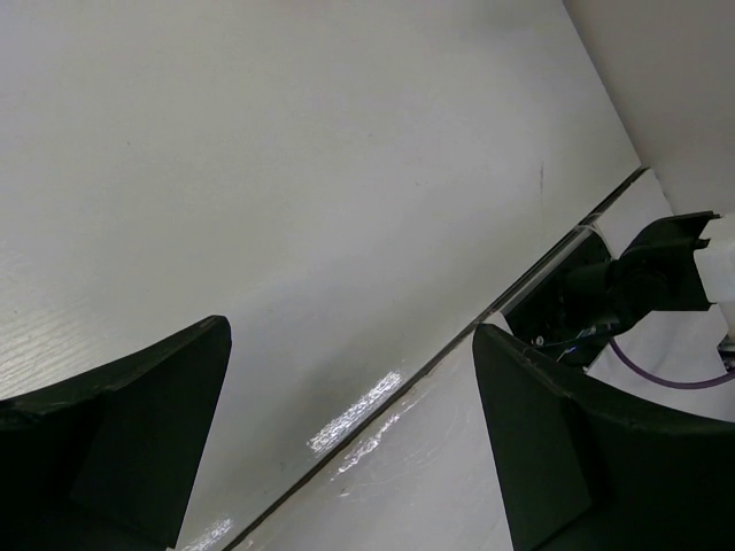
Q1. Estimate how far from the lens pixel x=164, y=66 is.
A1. 31.9 centimeters

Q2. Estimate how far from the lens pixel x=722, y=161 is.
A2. 58.0 centimeters

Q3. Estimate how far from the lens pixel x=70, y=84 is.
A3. 28.6 centimeters

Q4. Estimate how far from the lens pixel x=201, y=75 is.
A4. 33.2 centimeters

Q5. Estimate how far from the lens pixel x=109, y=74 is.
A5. 29.9 centimeters

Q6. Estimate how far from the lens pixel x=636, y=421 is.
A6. 6.6 centimeters

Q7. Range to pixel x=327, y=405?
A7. 33.6 centimeters

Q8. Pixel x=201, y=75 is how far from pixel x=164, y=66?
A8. 2.5 centimeters

